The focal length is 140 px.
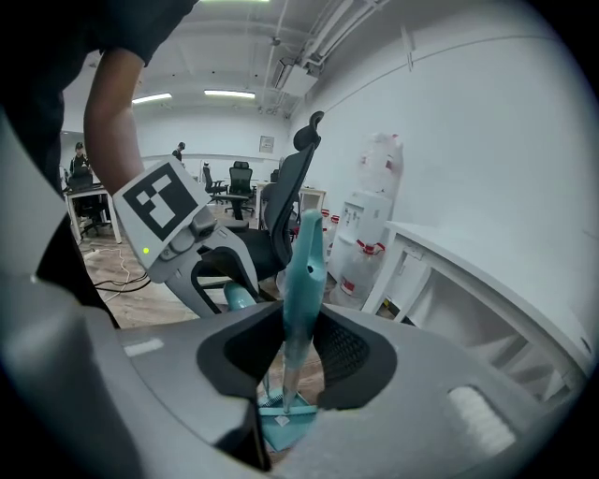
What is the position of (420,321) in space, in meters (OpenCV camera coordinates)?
(0.833, 0.594, 0.708)

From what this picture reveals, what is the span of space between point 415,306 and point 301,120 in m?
4.050

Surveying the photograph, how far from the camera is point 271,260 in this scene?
78.8 cm

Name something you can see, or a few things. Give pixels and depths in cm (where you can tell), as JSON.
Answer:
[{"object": "silver rod", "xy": [289, 371]}, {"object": "slim teal broom handle", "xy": [305, 268], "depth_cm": 7.9}]

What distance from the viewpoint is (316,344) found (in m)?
0.094

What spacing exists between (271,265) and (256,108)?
5119mm

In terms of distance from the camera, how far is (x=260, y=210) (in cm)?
154.7

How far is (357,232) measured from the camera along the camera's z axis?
103.7cm

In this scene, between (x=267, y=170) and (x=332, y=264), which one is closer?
(x=332, y=264)

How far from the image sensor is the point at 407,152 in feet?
2.669

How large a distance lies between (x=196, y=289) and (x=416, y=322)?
49.07 inches

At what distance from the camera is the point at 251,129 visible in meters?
3.725

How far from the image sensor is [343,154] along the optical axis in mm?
1584

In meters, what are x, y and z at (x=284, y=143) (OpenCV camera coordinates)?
(-0.504, -3.084, 4.236)

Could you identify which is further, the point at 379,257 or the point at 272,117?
the point at 272,117

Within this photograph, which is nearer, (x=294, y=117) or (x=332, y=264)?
(x=332, y=264)

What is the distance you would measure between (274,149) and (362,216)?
444.7 cm

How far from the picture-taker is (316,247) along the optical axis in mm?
82
